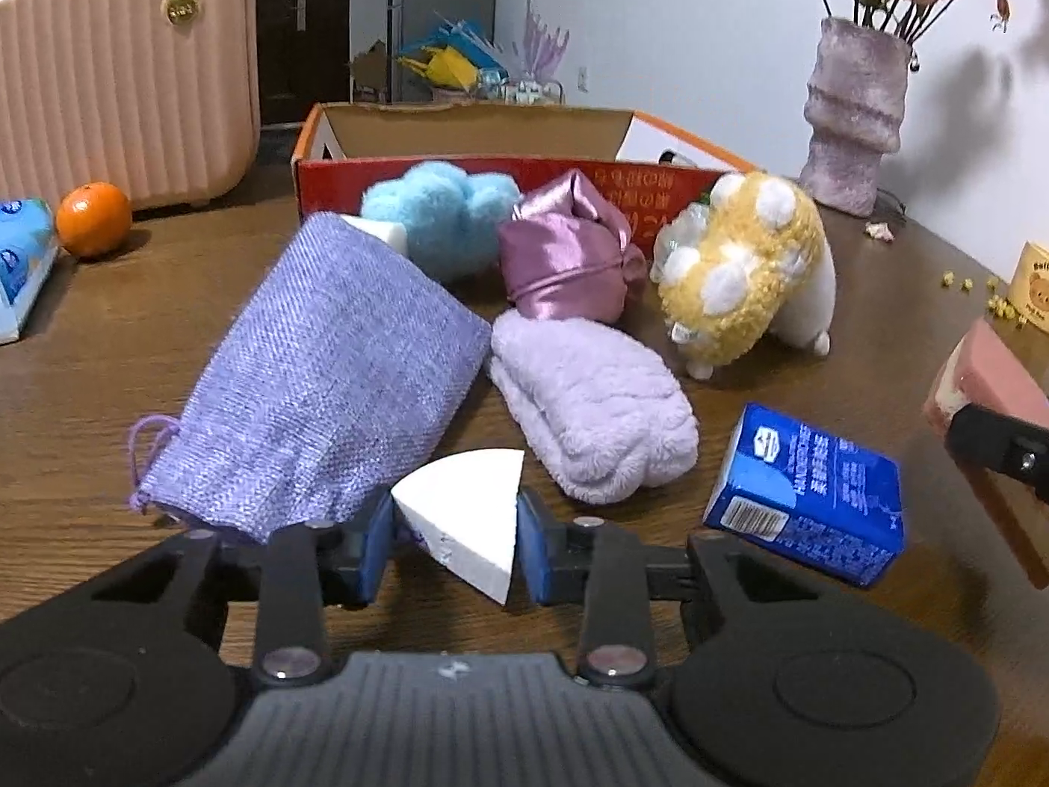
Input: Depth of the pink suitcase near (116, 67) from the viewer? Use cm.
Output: 33.6 centimetres
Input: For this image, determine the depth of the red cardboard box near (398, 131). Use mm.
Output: 499 millimetres
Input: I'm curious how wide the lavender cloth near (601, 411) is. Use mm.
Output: 56 millimetres
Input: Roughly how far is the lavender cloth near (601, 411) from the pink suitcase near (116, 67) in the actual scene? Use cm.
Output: 43.2 centimetres
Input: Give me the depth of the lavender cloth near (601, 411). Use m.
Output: 0.171 metres
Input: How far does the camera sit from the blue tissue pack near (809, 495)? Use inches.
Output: 6.2 inches
